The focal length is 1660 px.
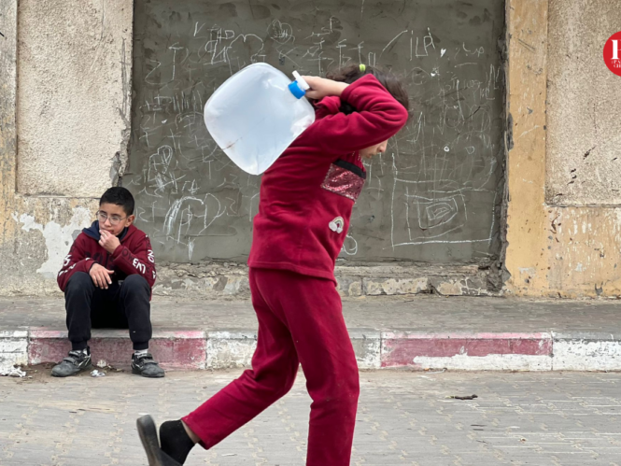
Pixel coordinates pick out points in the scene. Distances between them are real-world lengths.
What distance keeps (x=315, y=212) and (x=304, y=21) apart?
380 inches

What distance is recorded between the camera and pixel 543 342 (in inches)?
456

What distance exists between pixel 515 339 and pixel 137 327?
9.31 feet

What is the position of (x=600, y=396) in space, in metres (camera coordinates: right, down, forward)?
(1.71, 0.96, 9.80)

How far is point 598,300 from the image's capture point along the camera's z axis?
15059 mm

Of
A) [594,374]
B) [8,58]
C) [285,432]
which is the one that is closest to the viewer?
[285,432]

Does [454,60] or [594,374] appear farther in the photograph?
[454,60]

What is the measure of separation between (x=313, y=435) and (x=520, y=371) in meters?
6.35

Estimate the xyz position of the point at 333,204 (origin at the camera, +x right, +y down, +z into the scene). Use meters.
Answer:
(0.08, -0.09, 5.39)

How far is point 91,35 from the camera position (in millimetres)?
14334

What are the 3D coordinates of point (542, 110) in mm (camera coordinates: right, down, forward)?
(2102, -1110, 15063)

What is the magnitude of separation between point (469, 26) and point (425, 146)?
1.16m

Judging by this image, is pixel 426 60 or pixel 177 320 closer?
pixel 177 320

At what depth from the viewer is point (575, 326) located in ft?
40.3

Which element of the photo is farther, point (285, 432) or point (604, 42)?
point (604, 42)

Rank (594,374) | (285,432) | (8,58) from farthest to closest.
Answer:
(8,58) > (594,374) > (285,432)

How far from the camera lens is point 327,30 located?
14.9m

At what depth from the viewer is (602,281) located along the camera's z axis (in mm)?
15088

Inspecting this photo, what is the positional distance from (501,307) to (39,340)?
4.74 metres

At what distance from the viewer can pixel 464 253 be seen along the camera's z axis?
15.5 m

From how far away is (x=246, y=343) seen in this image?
36.8 ft

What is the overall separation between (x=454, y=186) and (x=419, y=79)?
104 cm

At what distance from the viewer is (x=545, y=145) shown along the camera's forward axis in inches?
599
